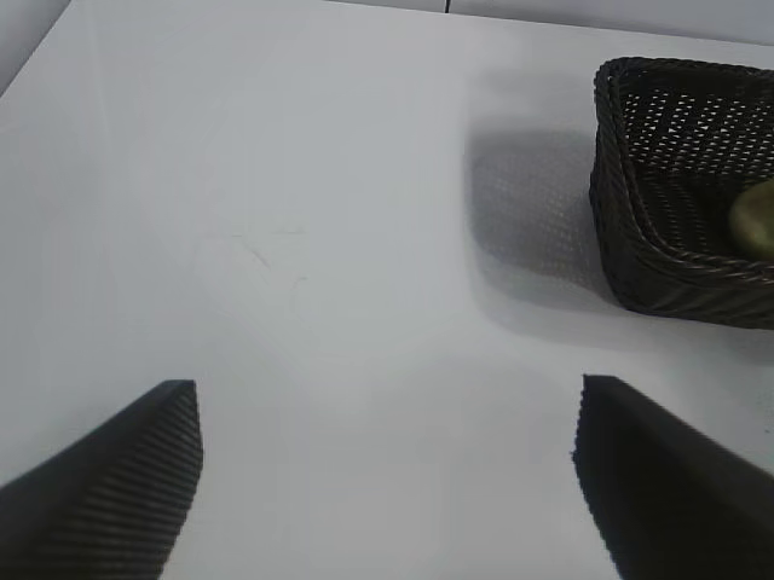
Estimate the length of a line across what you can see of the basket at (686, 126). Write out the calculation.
True span ≈ 18.7 cm
Opposite edges: (682, 61), (682, 317)
Span in pixels = 317 - 61 = 256 px
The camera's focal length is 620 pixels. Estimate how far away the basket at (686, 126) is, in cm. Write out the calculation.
Depth = focal length * true span / span in pixels = 620 * 18.7 / 256 = 45.3 cm
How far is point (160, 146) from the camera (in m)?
0.504
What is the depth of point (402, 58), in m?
0.613
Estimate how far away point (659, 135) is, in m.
0.494
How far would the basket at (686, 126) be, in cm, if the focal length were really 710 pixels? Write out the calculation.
Depth = focal length * true span / span in pixels = 710 * 18.7 / 256 = 51.9 cm
